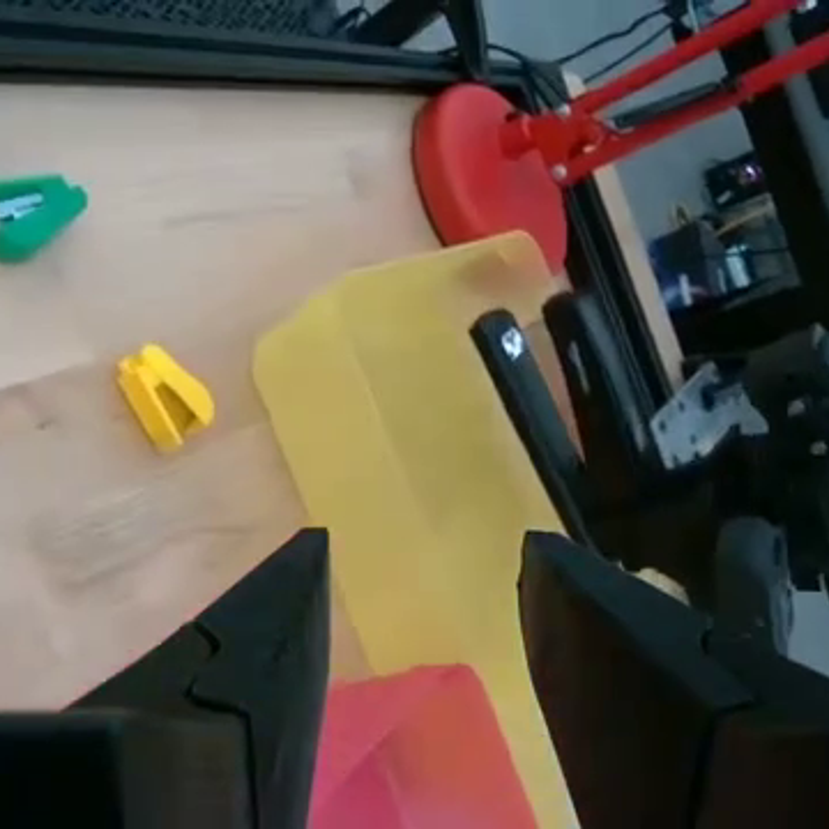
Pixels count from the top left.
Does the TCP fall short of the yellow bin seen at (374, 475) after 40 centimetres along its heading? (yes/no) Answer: no
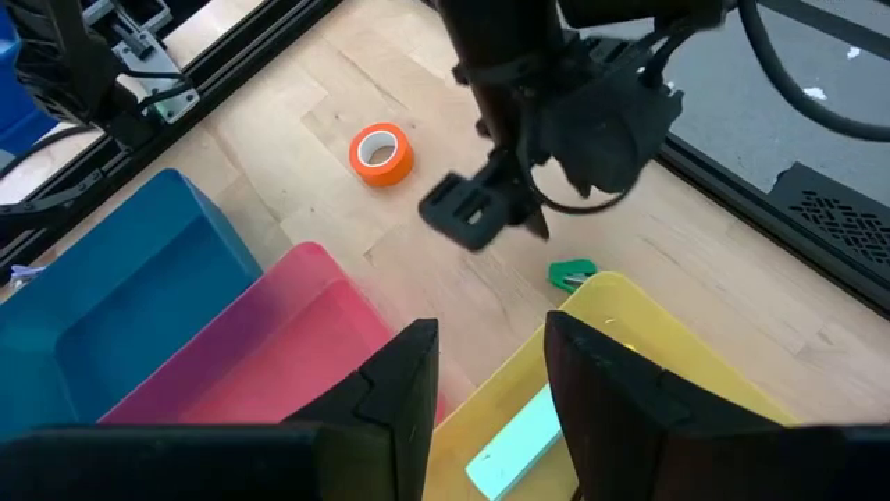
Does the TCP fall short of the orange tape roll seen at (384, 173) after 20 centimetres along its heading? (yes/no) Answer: yes
